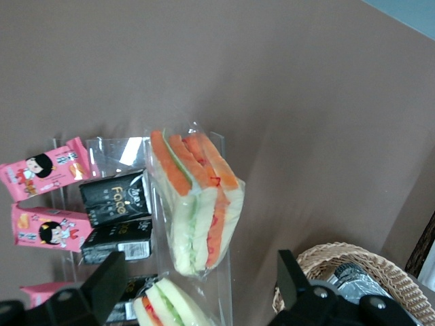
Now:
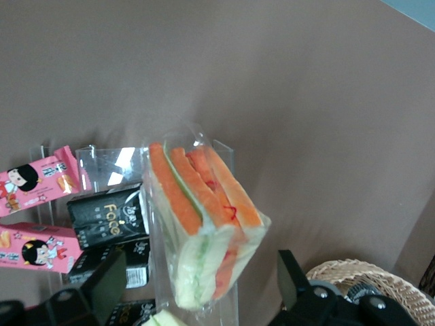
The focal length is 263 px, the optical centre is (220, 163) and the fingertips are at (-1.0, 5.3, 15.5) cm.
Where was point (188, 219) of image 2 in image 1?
[180, 185]
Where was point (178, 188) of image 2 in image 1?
[174, 164]
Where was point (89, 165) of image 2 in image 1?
[98, 153]
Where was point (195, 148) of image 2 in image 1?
[189, 134]
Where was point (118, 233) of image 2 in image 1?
[124, 213]
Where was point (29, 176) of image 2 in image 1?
[45, 164]
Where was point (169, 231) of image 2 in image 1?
[166, 199]
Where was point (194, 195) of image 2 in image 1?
[186, 168]
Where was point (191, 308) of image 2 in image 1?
[188, 273]
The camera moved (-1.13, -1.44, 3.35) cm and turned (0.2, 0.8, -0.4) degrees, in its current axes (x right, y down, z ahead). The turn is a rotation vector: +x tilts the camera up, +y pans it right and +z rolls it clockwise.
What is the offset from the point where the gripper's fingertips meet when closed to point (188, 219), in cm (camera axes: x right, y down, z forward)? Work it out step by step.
Same point in image 1: (180, 185)
Lens distortion: small
Without the rotation = (180, 185) rotated by (-0.2, -0.8, 0.4) degrees = (176, 186)
Parallax in y = 186 − 219 = -33 px
Pixels from centre = 186 − 163 = 23 px
Depth = (focal length × move down − pixels from centre × move ahead) / parallax = (263 × (-1.44) − 23 × 3.35) / (-33) = (-378.72 − 77.05) / (-33) = -455.77 / (-33) = 13.8 cm
Right of the camera = (x − centre x) × depth / focal length = (188 − 220) × 13.8 / 263 = -1.7 cm
Down from the camera = (y − centre y) × depth / focal length = (219 − 163) × 13.8 / 263 = 2.9 cm
Offset = (right, down, depth) − fingertips = (-1.7, 2.9, 13.8) − (-1.0, 5.3, 15.5) = (-0.7, -2.4, -1.7) cm
Between the fingers? no
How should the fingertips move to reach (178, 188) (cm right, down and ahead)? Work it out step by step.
Same point in image 1: (174, 164)
Lens distortion: small
Without the rotation = (174, 164) rotated by (-0.2, -0.8, 0.4) degrees = (170, 165)
Parallax in y = 165 − 188 = -23 px
Pixels from centre = 165 − 163 = 2 px
Depth = (focal length × move down − pixels from centre × move ahead) / parallax = (263 × (-1.44) − 2 × 3.35) / (-23) = (-378.72 − 6.7) / (-23) = -385.42 / (-23) = 16.8 cm
Right of the camera = (x − centre x) × depth / focal length = (178 − 220) × 16.8 / 263 = -2.7 cm
Down from the camera = (y − centre y) × depth / focal length = (188 − 163) × 16.8 / 263 = 1.6 cm
Offset = (right, down, depth) − fingertips = (-2.7, 1.6, 16.8) − (-1.0, 5.3, 15.5) = (-1.7, -3.7, 1.3) cm
Between the fingers? no
